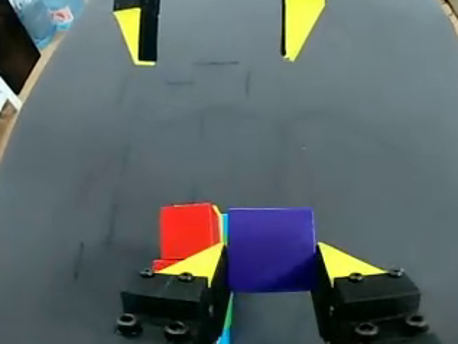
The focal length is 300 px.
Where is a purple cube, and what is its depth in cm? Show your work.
Position in the image: (270, 240)
Endpoints: (227, 250), (317, 250)
Size in pixels = 317 − 227 = 90 px
Physical size ≈ 3.3 cm
Depth = focal length × physical size ÷ size in pixels = 300 × 3.3 ÷ 90 = 11.0 cm
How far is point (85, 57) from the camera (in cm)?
39.7
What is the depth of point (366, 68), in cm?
37.8
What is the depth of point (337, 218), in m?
0.277
